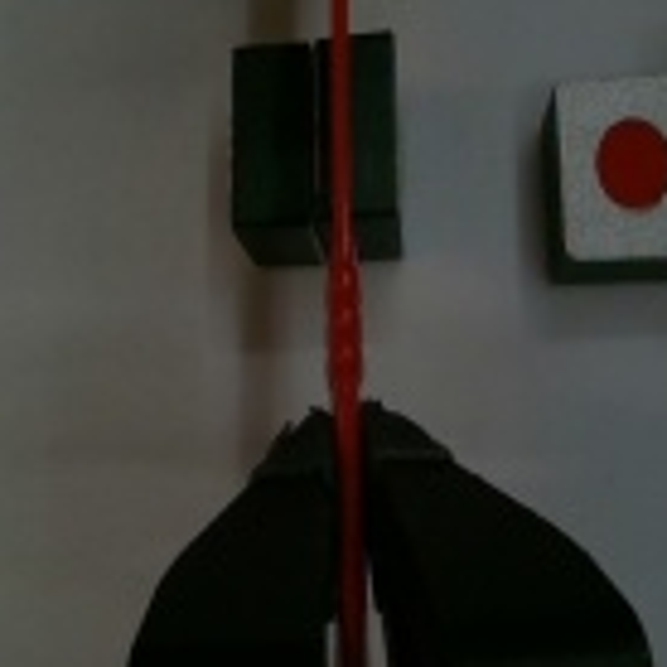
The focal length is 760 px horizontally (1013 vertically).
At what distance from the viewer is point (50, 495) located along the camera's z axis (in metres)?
0.221

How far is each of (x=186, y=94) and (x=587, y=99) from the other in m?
0.117

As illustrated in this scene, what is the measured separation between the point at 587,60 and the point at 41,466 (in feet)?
0.602

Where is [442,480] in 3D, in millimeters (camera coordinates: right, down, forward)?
(15, 15, 102)

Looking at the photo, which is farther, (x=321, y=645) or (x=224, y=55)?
(x=224, y=55)

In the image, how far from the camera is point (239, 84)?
0.191 metres

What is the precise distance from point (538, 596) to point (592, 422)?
138 millimetres

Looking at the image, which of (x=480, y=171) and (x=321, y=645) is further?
(x=480, y=171)

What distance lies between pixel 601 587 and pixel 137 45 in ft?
0.662

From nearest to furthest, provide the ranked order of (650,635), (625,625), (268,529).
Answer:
1. (625,625)
2. (268,529)
3. (650,635)

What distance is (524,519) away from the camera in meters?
0.092

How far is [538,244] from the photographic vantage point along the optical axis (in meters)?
0.215

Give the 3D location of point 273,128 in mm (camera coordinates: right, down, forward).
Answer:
(-15, -38, 189)

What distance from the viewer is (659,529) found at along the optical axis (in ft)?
0.663

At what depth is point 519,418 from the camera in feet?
0.685

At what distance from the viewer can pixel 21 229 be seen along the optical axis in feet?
0.765

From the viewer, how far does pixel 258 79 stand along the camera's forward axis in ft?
0.626

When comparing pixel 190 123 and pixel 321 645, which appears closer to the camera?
pixel 321 645

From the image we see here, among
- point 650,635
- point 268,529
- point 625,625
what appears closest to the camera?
point 625,625

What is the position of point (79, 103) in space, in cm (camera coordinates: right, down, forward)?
(-8.0, -5.4, 23.6)

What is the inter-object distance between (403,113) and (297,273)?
0.154 feet

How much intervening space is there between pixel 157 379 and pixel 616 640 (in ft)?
0.556

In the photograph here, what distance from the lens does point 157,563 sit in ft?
0.706
